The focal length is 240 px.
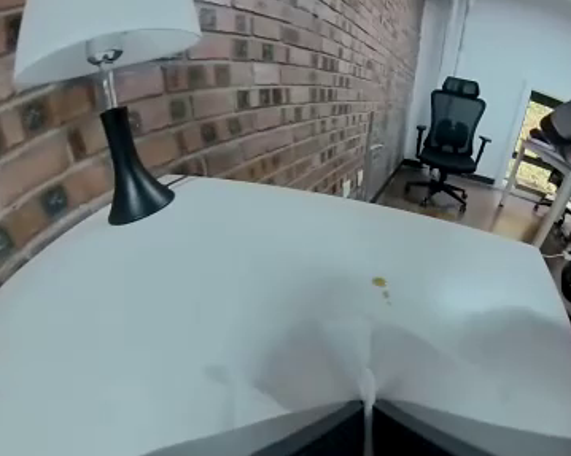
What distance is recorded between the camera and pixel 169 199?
13.63 inches

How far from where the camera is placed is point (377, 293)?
0.515 ft

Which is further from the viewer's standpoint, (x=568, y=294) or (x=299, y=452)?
(x=568, y=294)

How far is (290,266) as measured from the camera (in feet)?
0.64

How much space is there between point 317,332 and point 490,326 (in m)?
0.12

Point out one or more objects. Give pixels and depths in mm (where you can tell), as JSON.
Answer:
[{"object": "tabletop", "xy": [132, 329]}, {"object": "tissue", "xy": [393, 351], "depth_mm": 115}]

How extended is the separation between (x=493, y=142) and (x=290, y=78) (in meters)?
2.87

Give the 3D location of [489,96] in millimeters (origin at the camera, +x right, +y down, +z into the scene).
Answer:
(2153, -1690, 2056)

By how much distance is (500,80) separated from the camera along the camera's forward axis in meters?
1.92

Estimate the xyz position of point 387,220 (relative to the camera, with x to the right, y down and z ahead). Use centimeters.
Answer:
(10.8, -1.1, 24.6)

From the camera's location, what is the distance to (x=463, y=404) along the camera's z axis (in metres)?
0.08

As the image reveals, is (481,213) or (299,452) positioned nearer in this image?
(299,452)

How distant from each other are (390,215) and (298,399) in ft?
0.71

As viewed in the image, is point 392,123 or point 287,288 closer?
point 287,288

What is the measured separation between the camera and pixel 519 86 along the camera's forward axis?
5.916 feet

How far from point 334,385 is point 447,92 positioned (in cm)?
268.1

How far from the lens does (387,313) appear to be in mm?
140

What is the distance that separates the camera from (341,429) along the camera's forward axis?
70mm
